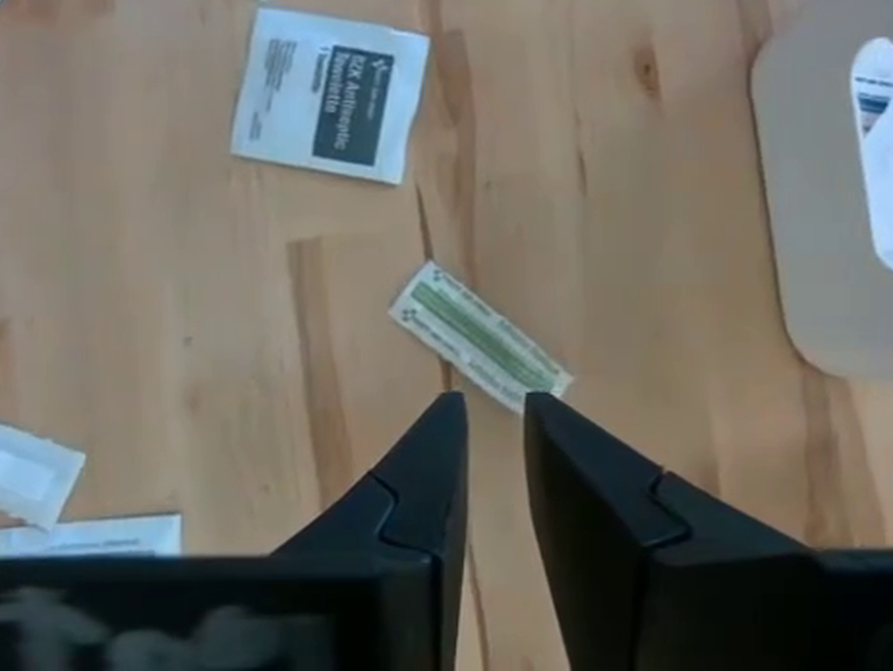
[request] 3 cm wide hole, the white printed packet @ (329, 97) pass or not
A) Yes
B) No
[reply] B
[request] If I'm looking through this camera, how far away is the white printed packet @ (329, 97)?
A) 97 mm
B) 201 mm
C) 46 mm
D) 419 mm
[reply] B
